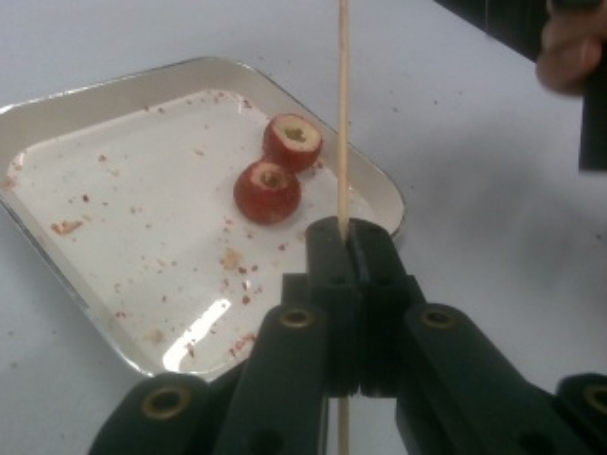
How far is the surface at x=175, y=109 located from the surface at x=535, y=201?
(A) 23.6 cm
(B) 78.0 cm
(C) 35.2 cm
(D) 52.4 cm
A

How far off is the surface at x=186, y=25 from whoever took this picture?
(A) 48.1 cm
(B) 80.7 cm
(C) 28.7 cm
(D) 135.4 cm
C

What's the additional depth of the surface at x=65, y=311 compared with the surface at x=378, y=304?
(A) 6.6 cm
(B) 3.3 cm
A

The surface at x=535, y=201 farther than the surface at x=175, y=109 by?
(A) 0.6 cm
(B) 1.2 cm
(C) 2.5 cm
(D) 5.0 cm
D

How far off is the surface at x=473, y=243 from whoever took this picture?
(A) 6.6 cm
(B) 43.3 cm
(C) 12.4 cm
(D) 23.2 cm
D

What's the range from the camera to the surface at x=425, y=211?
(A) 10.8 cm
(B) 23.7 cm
B

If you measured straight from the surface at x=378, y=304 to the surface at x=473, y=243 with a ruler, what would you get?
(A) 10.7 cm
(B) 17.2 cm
B

